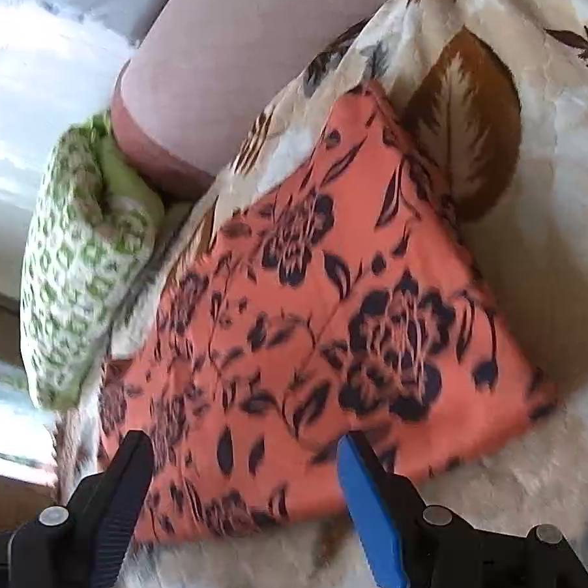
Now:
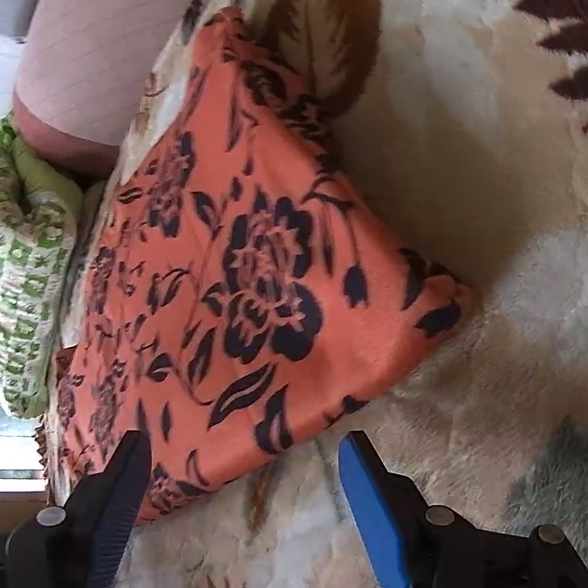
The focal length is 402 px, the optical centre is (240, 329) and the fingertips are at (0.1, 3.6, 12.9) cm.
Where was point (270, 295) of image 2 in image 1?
[398, 365]
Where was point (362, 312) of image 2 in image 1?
[485, 398]
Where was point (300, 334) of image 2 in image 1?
[420, 403]
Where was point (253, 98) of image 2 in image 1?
[416, 193]
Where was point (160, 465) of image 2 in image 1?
[238, 492]
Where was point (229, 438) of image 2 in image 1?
[325, 481]
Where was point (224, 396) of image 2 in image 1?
[332, 443]
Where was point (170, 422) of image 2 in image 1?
[261, 455]
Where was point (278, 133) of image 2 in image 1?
[439, 233]
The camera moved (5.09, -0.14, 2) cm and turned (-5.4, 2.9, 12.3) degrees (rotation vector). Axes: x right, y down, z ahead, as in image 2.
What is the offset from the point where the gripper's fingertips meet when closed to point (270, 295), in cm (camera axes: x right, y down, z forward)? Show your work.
Match in image 1: (398, 365)
Lens distortion: too large to triangulate
Depth by eye: about 15.3 cm
Right of the camera = (x - centre x) * depth / focal length = (270 - 240) * 15.3 / 402 = 1.1 cm
Down from the camera = (y - centre y) * depth / focal length = (295 - 329) * 15.3 / 402 = -1.3 cm
Offset = (right, down, depth) - fingertips = (1.1, -1.3, 15.3) - (0.1, 3.6, 12.9) = (1.0, -4.9, 2.4) cm
Would the fingertips close on that exact spot? no
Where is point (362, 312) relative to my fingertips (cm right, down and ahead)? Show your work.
Match in image 1: (485, 398)
Lens distortion: too large to triangulate
Depth by eye: about 11.1 cm
Right of the camera = (x - centre x) * depth / focal length = (362 - 240) * 11.1 / 402 = 3.4 cm
Down from the camera = (y - centre y) * depth / focal length = (312 - 329) * 11.1 / 402 = -0.5 cm
Offset = (right, down, depth) - fingertips = (3.4, -0.5, 11.1) - (0.1, 3.6, 12.9) = (3.3, -4.1, -1.8) cm
Would the fingertips close on that exact spot? no
